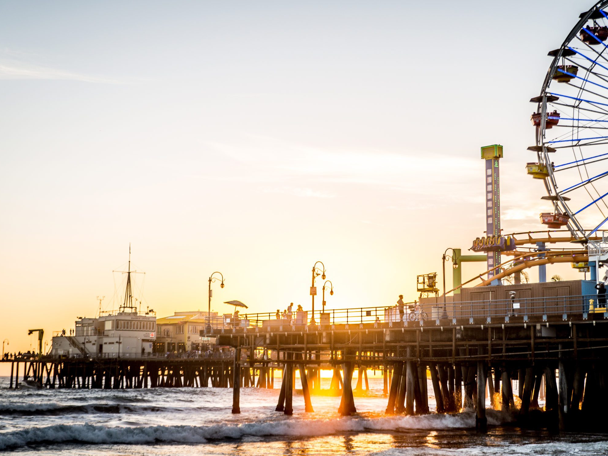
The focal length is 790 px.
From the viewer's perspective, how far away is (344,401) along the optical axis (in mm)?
43656

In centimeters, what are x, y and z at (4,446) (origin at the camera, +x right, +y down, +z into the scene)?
(-1193, 872, 3197)

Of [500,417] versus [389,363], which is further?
[389,363]

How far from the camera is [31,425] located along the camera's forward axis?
142 feet

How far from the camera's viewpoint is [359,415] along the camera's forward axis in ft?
145

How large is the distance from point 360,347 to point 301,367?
694 centimetres

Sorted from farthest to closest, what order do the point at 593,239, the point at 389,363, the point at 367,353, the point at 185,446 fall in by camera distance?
the point at 367,353 → the point at 593,239 → the point at 389,363 → the point at 185,446

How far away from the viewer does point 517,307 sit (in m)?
39.5

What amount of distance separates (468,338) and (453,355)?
1.85 meters

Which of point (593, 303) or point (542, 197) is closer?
point (593, 303)

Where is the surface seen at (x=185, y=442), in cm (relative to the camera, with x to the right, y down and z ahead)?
(-512, 927, 3443)

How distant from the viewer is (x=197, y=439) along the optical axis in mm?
34949

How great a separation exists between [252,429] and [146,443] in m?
5.27

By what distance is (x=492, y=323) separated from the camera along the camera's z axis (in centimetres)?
3564

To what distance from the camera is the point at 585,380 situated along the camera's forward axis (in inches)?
1712

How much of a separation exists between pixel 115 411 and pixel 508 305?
91.3ft

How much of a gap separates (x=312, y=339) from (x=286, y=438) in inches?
349

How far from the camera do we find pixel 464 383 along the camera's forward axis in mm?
44720

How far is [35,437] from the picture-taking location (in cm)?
3380

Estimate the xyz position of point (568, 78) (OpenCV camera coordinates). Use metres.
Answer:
(16.64, -9.40, 49.08)

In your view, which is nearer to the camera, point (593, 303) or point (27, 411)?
point (593, 303)

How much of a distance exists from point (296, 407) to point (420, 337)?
1806cm

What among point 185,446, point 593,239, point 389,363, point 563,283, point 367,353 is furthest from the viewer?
point 367,353
